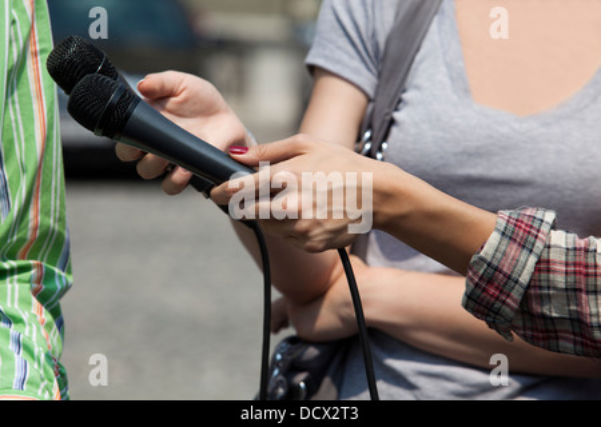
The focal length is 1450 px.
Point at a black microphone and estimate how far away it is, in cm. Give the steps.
Location: (146, 128)
Endpoints: (72, 91), (254, 172)
Span in pixels = sqrt((254 - 72)^2 + (172 - 91)^2) = 199 px
True span ≈ 16.5 cm
Distance = focal length * true span / span in pixels = 1450 * 16.5 / 199 = 120.2 cm
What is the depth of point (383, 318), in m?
1.439
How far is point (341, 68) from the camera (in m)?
1.488
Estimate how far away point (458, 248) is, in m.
1.284
